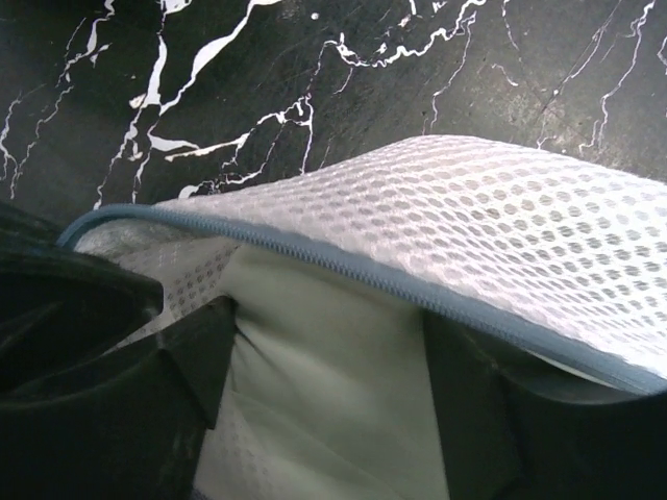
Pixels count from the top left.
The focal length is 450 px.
Prompt: Tell me the distance between the camera and the point at x=383, y=301. No need to be exact. Spell it out.
Response: One hundred thirty-six millimetres

Prompt: Tell me the distance between the camera and the point at x=121, y=192. No need to be exact. Spell it out.
Response: One hundred ninety-four millimetres

Prompt: Tell me the distance between the camera and the point at x=122, y=259. No need to be exact. Spell it out.
Response: One hundred twenty-six millimetres

Prompt: Tell me the distance between the camera and the point at x=78, y=247. No need to be exact. Spell it out.
Response: One hundred twelve millimetres

Prompt: Tell me the distance between the camera and the point at x=393, y=80. No need to be exact. Spell it out.
Response: One hundred eighty-eight millimetres

Prompt: Tell me the distance between the camera and the point at x=480, y=52. No need to be exact. Spell it out.
Response: One hundred eighty-six millimetres

Prompt: Using depth, how far is the point at x=121, y=192 from the point at x=480, y=52? No need to be exact. Spell it out.
Response: One hundred sixty-two millimetres

Prompt: How far does the point at x=0, y=207 lie from the point of view of this shot? No need to be exact. Spell it out.
Response: One hundred two millimetres

